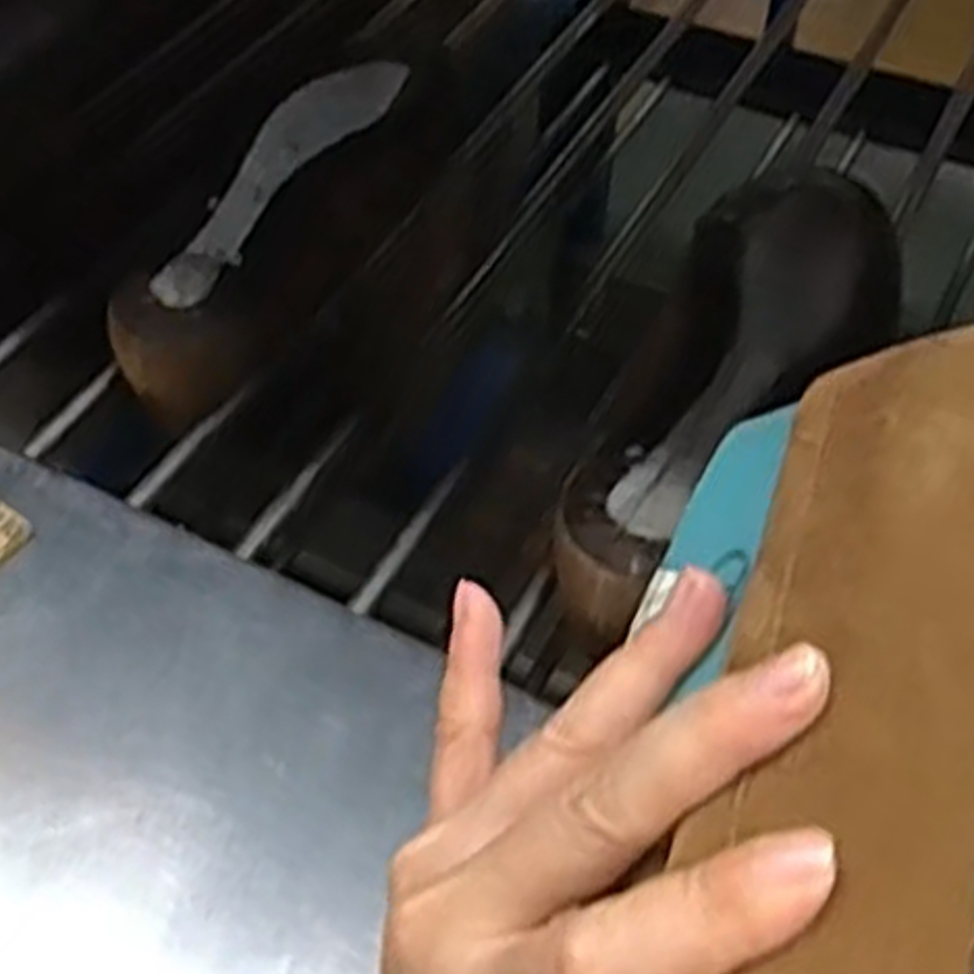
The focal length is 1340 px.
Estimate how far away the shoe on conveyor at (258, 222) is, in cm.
74.1
